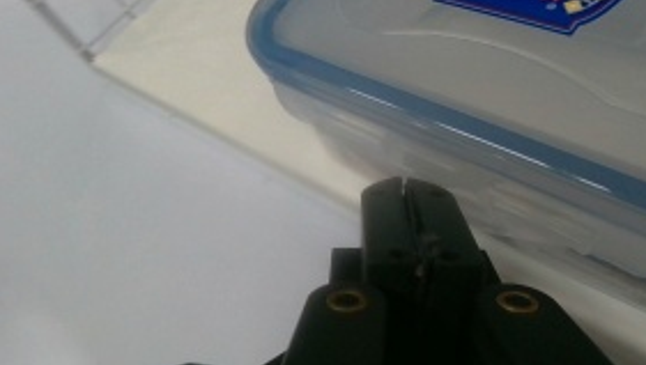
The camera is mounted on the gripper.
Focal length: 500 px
Ranking the surface at (x=403, y=322) and the surface at (x=171, y=203) by distance from the camera, which comes out farther?
Answer: The surface at (x=171, y=203) is more distant.
Guess how far the surface at (x=237, y=129) is from the lens.
Answer: 179 millimetres.
Depth of the surface at (x=14, y=324) from the viewer?
Answer: Around 181 millimetres.
Is the surface at (x=203, y=145) farther from the camera than the surface at (x=102, y=308), or is it the other way around?
Answer: The surface at (x=203, y=145) is further.
Q: distance between the surface at (x=247, y=90) and the surface at (x=102, y=308)?
Answer: ~92 millimetres
Could you estimate how far the surface at (x=247, y=90) is from the camera?
Answer: 189 millimetres.
